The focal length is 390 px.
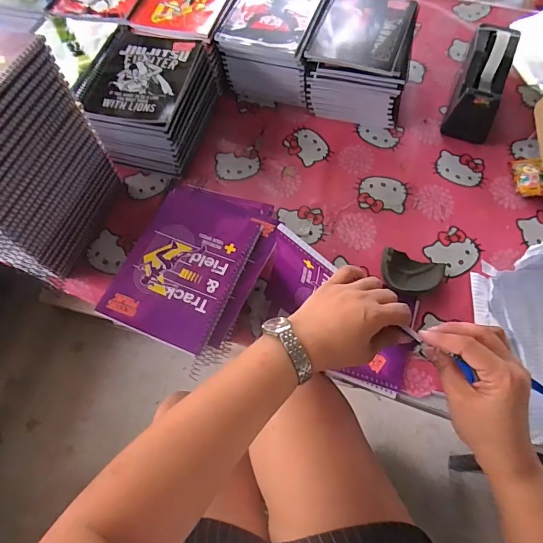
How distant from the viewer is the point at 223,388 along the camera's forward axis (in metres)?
0.335

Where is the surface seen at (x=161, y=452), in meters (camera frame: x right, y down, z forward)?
(-0.084, 0.137, 0.299)

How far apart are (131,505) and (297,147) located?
59.9 centimetres

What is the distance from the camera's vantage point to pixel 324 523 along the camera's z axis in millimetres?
427

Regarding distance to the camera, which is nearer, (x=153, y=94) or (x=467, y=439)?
(x=467, y=439)

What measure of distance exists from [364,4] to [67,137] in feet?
1.862

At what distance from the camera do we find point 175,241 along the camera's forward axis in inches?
21.11

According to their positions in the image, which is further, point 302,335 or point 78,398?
point 78,398

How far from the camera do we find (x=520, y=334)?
0.549 meters

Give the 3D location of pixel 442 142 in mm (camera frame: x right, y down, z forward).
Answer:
(310, -234, 710)

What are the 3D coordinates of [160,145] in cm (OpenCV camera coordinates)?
(-17.6, -19.9, 60.8)

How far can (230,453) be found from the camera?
0.328m

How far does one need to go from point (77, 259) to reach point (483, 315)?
600 millimetres

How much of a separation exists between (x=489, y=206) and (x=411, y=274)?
19.8 cm

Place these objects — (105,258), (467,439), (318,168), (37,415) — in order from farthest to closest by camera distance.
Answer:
(37,415) → (318,168) → (105,258) → (467,439)

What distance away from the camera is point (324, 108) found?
0.726 m

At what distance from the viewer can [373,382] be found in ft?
1.712

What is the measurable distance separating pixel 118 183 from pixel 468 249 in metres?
0.576

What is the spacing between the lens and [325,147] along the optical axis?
70.9 cm

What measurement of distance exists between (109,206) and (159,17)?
0.369m

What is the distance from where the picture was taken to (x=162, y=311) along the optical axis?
49.3cm

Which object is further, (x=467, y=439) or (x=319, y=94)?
(x=319, y=94)

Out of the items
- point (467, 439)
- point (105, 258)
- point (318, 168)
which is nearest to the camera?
point (467, 439)
